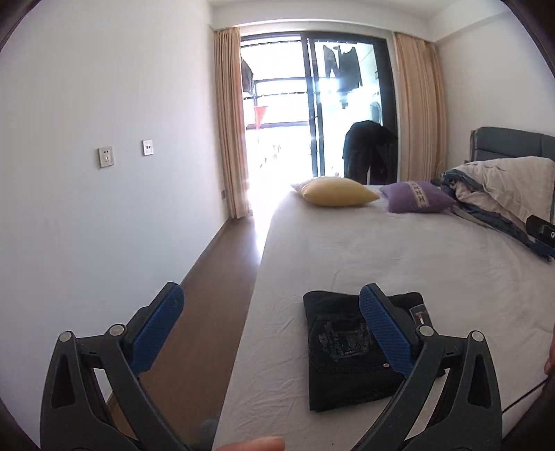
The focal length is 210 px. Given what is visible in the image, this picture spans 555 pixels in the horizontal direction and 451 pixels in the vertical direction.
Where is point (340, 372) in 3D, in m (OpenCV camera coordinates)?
(0.091, 0.200, 0.221)

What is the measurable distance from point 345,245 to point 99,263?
0.951 metres

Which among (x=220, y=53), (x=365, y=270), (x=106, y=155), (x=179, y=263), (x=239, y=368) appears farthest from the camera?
(x=220, y=53)

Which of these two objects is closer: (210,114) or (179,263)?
(179,263)

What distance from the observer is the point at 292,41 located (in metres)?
2.364

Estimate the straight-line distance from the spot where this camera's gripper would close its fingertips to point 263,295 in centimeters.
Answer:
33.0

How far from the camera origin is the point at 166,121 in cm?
119.9

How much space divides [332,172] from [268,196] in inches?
37.84

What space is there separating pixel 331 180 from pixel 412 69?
225.7 centimetres

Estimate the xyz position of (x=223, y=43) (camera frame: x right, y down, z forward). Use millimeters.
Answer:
(-589, -2177, 1828)

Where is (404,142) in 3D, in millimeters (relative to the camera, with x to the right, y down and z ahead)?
(1604, -979, 2082)

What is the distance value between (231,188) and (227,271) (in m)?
1.156

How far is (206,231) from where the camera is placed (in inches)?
71.09

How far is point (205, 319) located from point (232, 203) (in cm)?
157.8

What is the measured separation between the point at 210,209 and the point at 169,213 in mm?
674

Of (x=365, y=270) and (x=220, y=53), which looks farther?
(x=220, y=53)

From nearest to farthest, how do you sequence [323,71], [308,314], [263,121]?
[308,314] → [323,71] → [263,121]

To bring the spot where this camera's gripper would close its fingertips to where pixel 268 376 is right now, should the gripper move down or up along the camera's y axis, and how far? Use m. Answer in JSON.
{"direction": "down", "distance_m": 0.195}

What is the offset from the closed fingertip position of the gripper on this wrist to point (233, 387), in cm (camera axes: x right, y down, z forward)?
(-5.6, 20.1, 10.3)

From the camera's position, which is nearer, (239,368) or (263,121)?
(239,368)

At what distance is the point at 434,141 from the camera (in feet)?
6.270

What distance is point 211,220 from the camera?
6.328 feet

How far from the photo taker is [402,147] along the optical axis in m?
2.114

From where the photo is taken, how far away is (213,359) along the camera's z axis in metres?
0.855

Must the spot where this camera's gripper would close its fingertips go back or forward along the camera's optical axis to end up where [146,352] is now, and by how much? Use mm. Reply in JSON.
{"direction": "back", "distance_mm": 67}

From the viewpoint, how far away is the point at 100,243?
677 mm

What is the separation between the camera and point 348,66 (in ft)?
7.760
